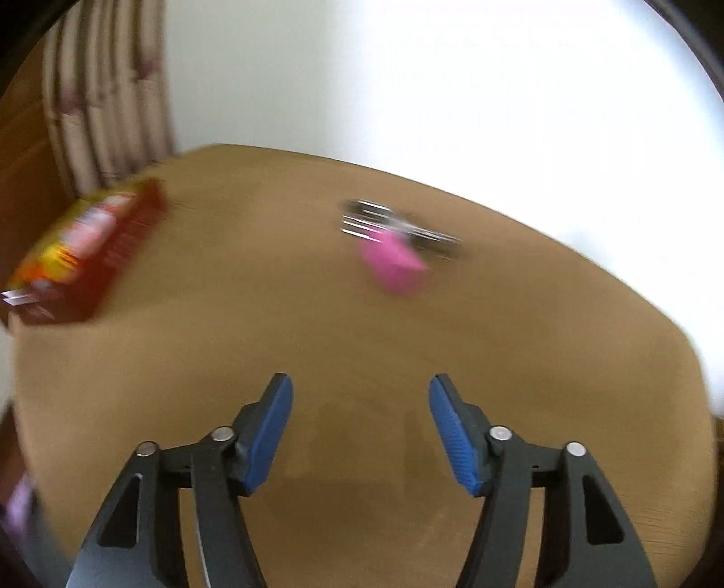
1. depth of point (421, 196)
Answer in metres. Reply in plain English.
Point (421, 196) sits 0.33 m from the camera.
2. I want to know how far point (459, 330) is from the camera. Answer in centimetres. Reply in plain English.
Point (459, 330) sits 18 cm from the camera.
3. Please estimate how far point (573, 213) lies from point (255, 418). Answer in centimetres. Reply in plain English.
distance from point (573, 213) to point (255, 418) is roughly 40 cm
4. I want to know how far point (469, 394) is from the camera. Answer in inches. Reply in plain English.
The z-distance from the camera to point (469, 394) is 6 in.
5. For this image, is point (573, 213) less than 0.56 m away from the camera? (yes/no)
yes
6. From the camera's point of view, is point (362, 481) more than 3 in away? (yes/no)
yes
